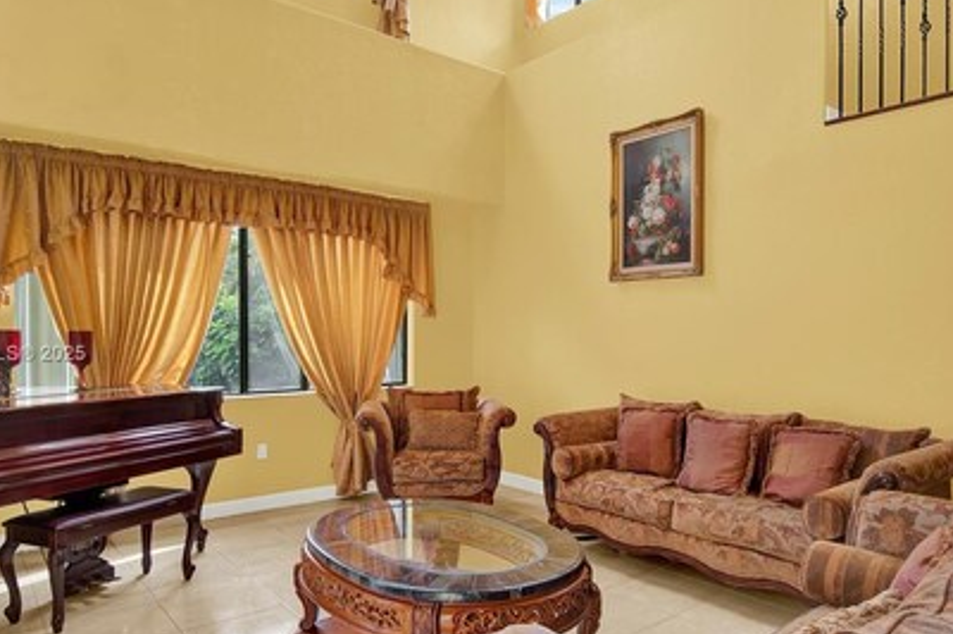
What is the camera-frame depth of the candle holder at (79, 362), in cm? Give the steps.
Edges: (79, 329), (79, 388)
Physical size across the line of sight ≈ 32.4 cm
Size in the image = 388 - 329 = 59 px
Focal length ≈ 670 px
Distance from the camera = focal length × physical size / size in the image = 670 × 32.4 / 59 = 367.9 cm
